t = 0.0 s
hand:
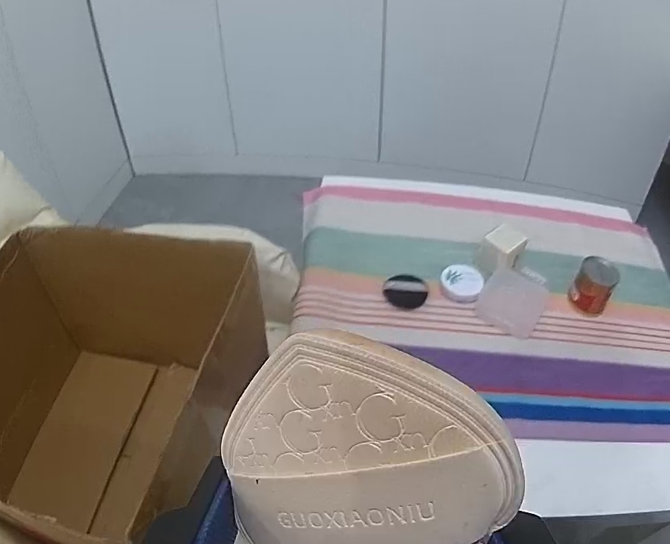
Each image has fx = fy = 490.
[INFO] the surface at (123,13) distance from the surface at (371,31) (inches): 29.7
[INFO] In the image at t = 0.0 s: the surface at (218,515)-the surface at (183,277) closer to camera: surface at (218,515)
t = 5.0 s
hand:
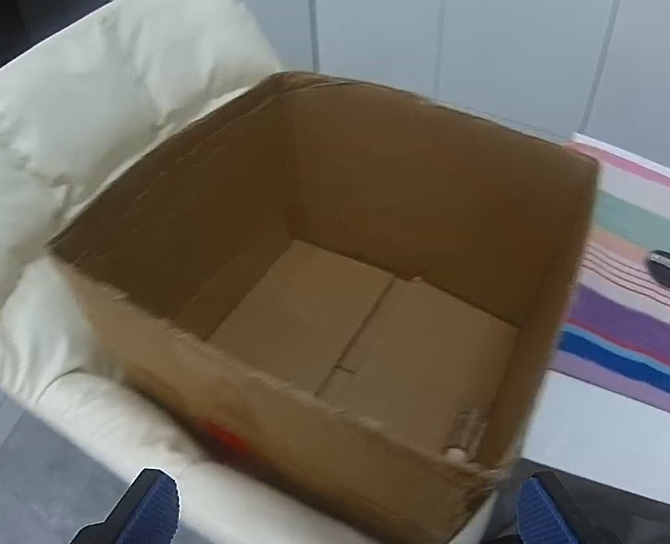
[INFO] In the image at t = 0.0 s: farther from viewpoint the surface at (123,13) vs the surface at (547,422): surface at (123,13)
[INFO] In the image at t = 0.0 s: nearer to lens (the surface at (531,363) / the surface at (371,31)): surface at (531,363)
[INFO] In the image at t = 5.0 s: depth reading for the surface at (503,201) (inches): 15.8
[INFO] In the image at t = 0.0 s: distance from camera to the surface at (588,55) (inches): 44.6
